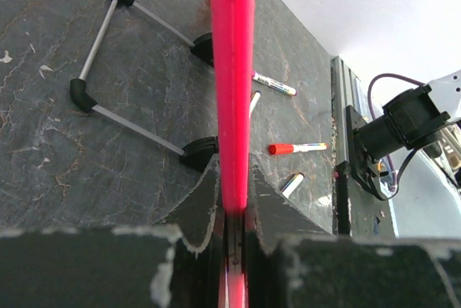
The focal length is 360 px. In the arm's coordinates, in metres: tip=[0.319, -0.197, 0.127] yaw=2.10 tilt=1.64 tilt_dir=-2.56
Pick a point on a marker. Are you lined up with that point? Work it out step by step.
Marker: pixel (271, 80)
Where the gripper would land if lowered straight down: (102, 256)
Gap right in the image ≈ 0.169 m
Gap up in the image ≈ 0.295 m
Image right, in the arm's axes = (cos(yaw), sin(yaw)) = (cos(2.10), sin(2.10)) = (-0.505, 0.863)
Image up, in the arm's axes = (-sin(yaw), cos(yaw)) = (-0.863, -0.505)
Move = gap right × image right + gap up × image up = 0.169 × (-0.505, 0.863) + 0.295 × (-0.863, -0.505) = (-0.340, -0.003) m
Goal = tip + move = (0.319, -0.197) + (-0.340, -0.003) = (-0.021, -0.200) m
Distance to move = √((-0.340)² + (-0.003)²) = 0.340 m
Lined up (within 0.02 m)? 0.340 ≥ 0.02, so no
